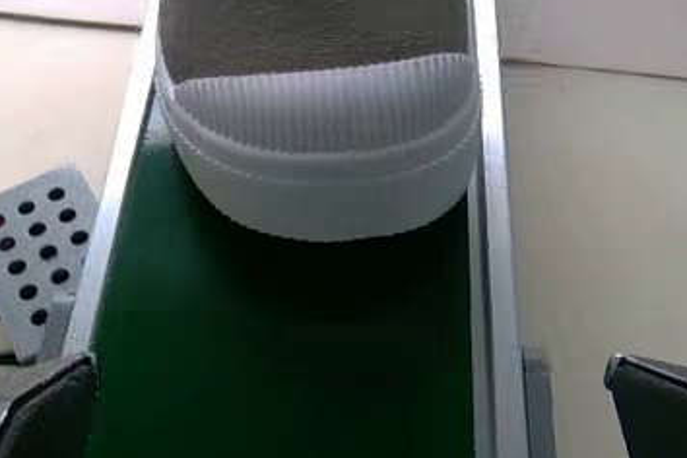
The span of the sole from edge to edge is 3.3 cm.
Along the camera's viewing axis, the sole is 14.0 cm out.
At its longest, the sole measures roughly 6.0 cm.
